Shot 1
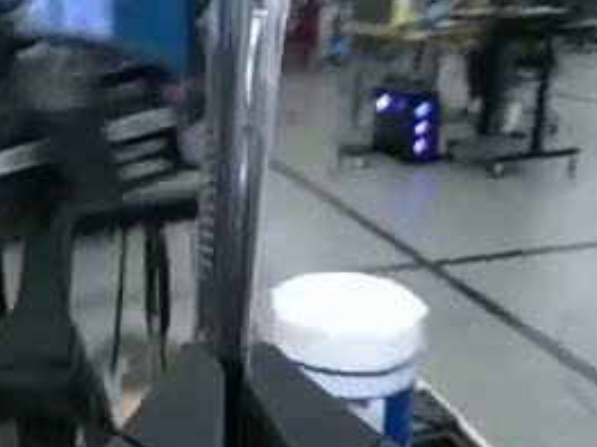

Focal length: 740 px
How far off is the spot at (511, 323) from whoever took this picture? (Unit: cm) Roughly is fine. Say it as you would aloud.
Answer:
two hundred eighty-eight centimetres
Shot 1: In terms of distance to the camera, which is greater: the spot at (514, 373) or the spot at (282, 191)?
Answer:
the spot at (282, 191)
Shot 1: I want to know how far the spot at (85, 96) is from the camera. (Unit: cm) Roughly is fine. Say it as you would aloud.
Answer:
thirty-two centimetres
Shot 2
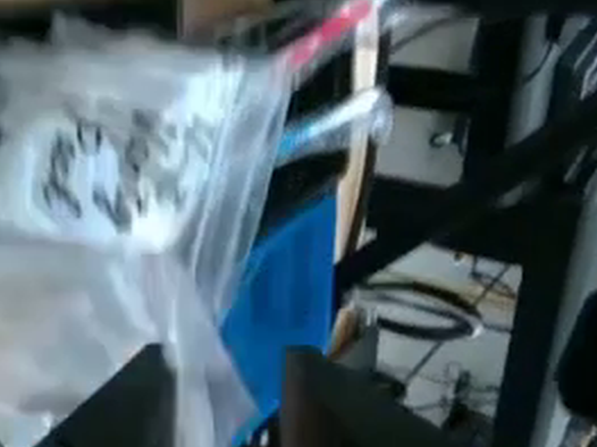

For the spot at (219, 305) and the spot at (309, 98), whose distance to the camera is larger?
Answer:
the spot at (309, 98)
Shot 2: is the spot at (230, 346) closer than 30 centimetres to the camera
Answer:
no
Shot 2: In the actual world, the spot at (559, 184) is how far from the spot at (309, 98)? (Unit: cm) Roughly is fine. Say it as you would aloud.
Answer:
fifty-three centimetres
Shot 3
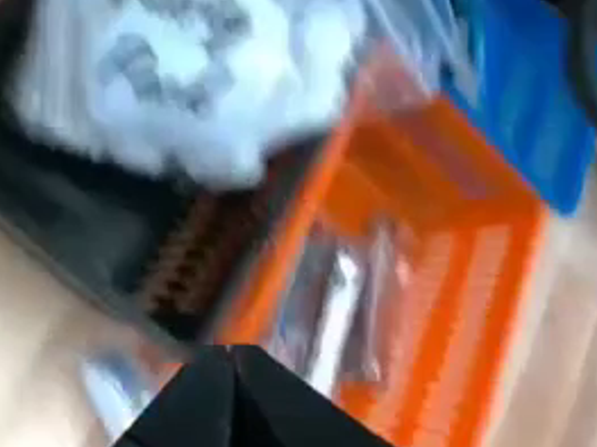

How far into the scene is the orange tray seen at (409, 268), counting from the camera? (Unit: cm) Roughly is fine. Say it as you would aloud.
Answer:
thirty-five centimetres
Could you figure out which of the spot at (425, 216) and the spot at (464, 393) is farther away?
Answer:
the spot at (425, 216)
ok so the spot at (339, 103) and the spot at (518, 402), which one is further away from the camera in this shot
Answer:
the spot at (518, 402)
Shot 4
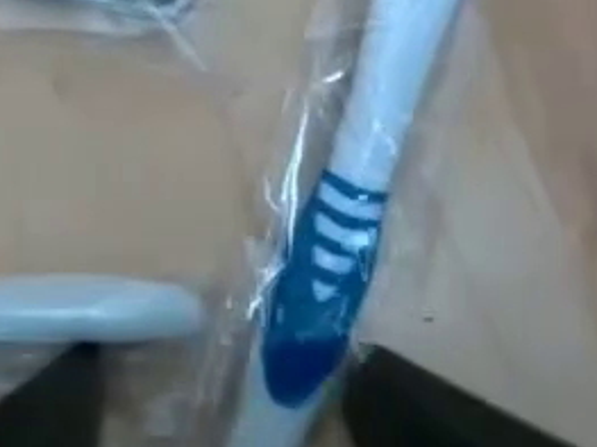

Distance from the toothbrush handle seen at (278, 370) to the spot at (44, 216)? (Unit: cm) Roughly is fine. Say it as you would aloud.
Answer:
four centimetres
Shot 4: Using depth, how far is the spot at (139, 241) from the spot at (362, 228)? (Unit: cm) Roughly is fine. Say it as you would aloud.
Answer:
three centimetres
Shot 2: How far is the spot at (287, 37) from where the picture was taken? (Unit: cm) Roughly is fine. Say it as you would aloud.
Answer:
thirty-eight centimetres
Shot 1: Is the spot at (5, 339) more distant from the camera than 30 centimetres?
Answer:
yes
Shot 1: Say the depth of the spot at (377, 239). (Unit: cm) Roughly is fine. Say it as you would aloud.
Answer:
three hundred seventy-one centimetres
